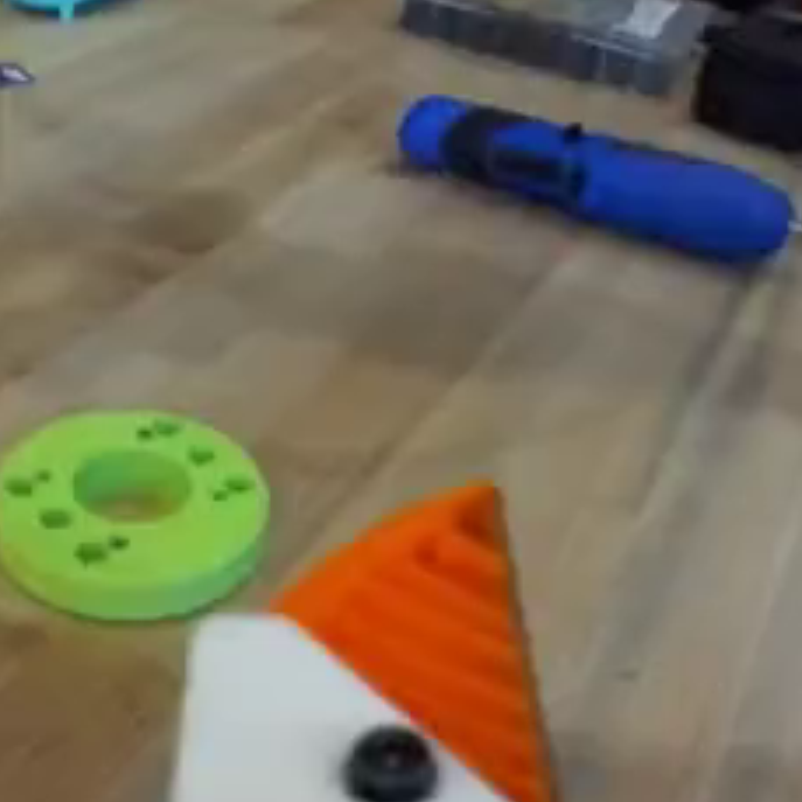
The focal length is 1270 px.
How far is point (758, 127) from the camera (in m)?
0.776
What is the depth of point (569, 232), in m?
0.649
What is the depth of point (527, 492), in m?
0.470
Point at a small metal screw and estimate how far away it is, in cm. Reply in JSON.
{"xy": [393, 775], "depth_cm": 10.9}
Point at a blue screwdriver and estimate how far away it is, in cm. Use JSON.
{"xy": [698, 204], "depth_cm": 62.1}
